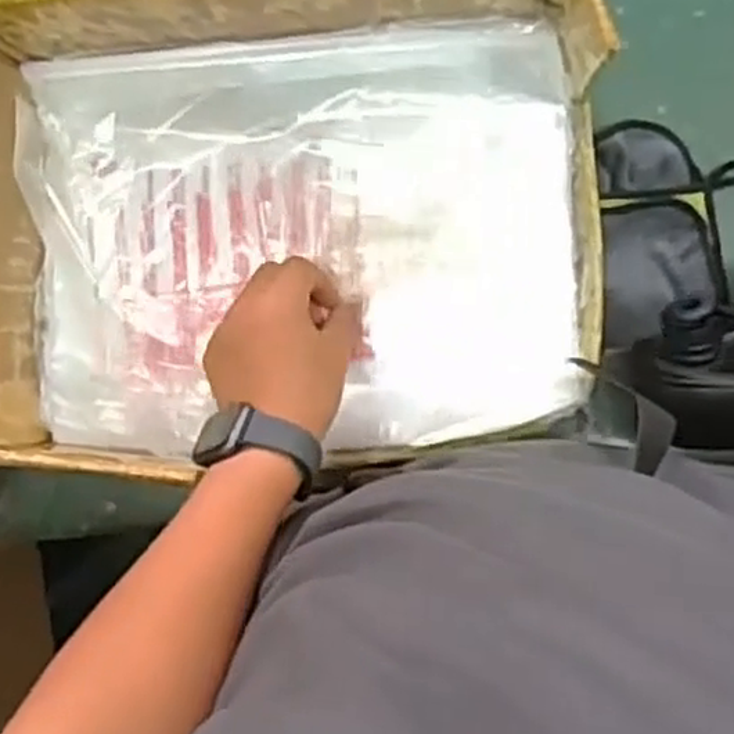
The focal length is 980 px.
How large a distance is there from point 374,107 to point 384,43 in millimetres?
46

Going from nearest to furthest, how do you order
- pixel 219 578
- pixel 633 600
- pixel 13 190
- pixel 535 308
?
pixel 633 600
pixel 219 578
pixel 13 190
pixel 535 308

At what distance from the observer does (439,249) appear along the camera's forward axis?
2.455 feet

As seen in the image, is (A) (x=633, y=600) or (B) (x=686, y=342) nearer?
(A) (x=633, y=600)

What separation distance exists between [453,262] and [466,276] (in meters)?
0.014

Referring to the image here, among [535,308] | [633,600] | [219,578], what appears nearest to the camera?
[633,600]

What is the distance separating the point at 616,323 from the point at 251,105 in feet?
1.049

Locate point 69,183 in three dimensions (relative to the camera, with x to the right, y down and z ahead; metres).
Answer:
(-0.226, -0.140, 0.734)

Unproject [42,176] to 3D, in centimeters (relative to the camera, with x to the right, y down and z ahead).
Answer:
(-23.5, -13.8, 69.5)

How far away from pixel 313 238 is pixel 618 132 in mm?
252

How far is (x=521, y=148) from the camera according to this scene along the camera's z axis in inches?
28.44

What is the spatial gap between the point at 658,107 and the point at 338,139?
10.23 inches

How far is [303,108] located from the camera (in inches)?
28.10

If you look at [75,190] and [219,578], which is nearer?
[219,578]

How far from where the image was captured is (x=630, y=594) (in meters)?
0.333

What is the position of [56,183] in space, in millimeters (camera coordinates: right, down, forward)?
(-235, -139, 727)

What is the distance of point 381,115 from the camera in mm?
724

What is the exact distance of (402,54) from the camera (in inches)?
27.87

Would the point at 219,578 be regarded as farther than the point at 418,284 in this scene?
No

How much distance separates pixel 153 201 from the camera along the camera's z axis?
737mm

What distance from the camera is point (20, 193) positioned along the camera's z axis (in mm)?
680

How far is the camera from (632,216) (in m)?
0.758

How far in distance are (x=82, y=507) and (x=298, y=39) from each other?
1.390 feet
